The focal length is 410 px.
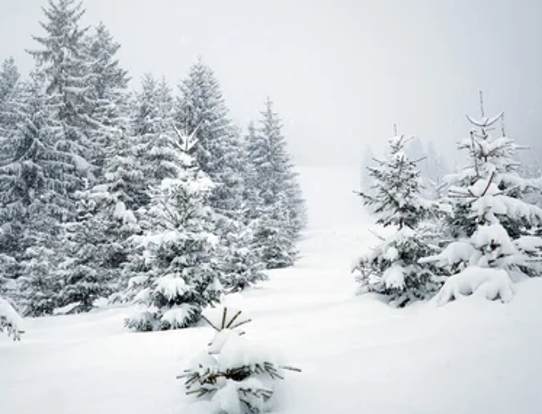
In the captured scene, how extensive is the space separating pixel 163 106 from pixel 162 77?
2.41 meters

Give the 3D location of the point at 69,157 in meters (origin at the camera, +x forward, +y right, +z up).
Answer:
(27.16, -13.78, 3.38)

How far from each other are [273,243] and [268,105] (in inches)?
587

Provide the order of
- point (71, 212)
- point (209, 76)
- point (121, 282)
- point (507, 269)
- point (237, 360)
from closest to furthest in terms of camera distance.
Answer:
1. point (237, 360)
2. point (507, 269)
3. point (121, 282)
4. point (71, 212)
5. point (209, 76)

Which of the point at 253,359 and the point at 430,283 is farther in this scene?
the point at 430,283

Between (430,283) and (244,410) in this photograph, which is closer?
(244,410)

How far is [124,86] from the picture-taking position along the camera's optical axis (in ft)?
109

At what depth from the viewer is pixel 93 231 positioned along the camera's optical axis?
647 inches

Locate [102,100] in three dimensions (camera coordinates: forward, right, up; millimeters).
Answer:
(27136, -11620, 7297)

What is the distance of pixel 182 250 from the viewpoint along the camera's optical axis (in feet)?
34.3

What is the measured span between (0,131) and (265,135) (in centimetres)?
2070

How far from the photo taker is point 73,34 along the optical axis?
2986 centimetres

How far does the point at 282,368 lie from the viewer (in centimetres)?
490

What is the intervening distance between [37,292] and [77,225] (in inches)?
125

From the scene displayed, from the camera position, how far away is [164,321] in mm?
9397

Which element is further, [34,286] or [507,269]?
[34,286]

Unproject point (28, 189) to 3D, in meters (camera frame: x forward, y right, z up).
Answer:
(25.03, -15.19, 1.11)

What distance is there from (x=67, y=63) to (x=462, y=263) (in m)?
30.6

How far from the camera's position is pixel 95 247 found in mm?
16458

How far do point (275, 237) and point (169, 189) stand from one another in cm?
1629

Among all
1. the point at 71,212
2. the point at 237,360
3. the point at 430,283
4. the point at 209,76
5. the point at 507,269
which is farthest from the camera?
the point at 209,76

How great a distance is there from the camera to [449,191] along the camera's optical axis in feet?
29.8

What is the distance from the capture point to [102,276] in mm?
16951
